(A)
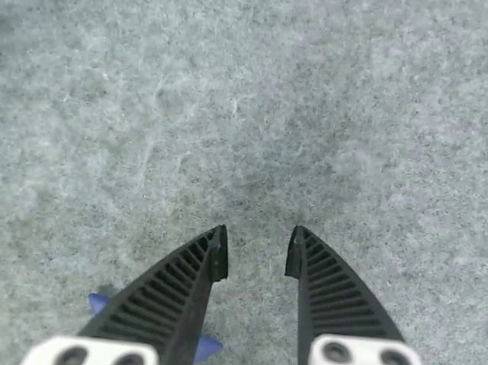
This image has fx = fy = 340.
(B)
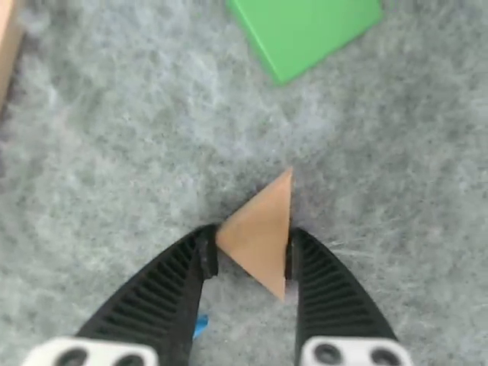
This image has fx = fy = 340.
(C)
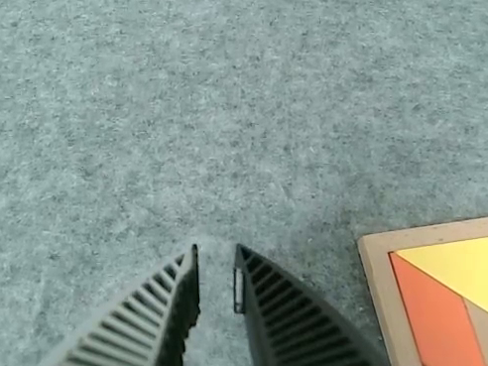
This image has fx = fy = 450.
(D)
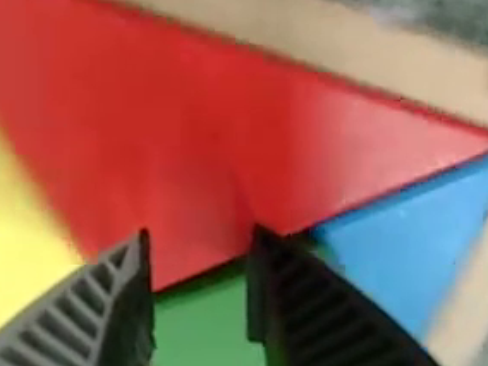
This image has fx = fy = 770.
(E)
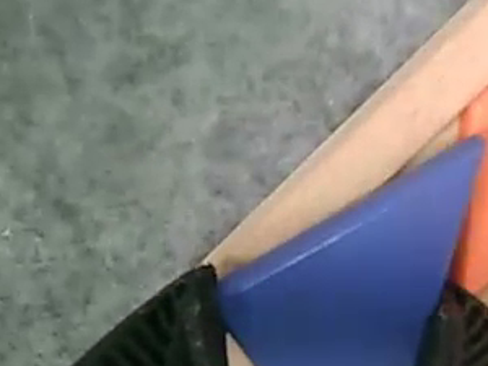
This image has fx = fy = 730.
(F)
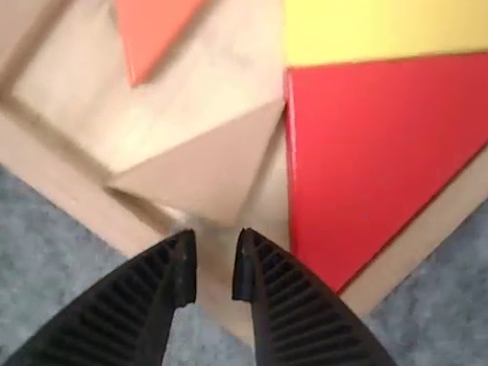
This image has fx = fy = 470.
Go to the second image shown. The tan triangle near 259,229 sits 11.0 centimetres from the camera.
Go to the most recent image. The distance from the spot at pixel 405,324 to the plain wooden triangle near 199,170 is 7.4 centimetres.
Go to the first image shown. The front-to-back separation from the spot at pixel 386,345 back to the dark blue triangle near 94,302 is 8.8 centimetres.
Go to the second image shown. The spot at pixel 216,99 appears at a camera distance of 10.6 centimetres.
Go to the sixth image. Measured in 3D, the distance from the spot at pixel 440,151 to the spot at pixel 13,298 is 11.8 centimetres.
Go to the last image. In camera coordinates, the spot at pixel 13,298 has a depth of 12.7 centimetres.
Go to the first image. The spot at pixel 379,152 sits 19.4 centimetres from the camera.
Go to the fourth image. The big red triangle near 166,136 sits 12.1 centimetres from the camera.
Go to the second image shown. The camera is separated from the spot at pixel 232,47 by 10.3 centimetres.
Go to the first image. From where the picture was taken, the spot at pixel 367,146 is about 19.3 centimetres away.
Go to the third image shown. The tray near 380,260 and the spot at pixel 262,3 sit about 18.1 centimetres from each other.
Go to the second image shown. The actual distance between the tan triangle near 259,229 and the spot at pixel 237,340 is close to 4.7 centimetres.
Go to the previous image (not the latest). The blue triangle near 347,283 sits 11.3 centimetres from the camera.
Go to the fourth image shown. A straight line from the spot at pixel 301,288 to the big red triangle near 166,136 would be 3.1 centimetres long.
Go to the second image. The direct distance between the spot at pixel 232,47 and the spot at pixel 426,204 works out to 8.5 centimetres.
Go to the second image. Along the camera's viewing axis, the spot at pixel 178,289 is 9.2 centimetres out.
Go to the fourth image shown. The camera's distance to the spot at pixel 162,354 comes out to 13.6 centimetres.
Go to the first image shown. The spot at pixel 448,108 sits 20.1 centimetres from the camera.
